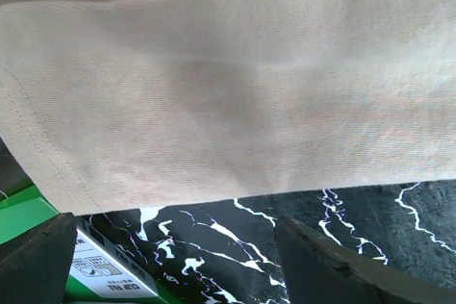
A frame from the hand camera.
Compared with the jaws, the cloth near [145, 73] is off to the left.
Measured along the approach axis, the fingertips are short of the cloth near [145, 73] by 0.028 m.
